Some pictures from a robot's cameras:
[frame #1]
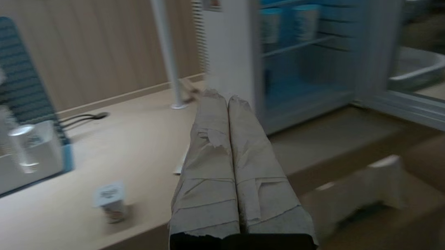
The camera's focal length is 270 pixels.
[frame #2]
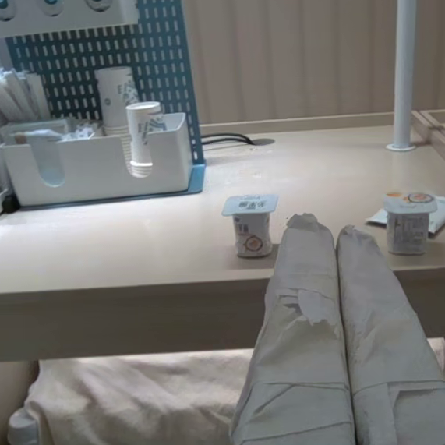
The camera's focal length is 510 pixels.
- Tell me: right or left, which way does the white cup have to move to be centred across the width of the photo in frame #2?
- right
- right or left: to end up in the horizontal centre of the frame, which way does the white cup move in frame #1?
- left
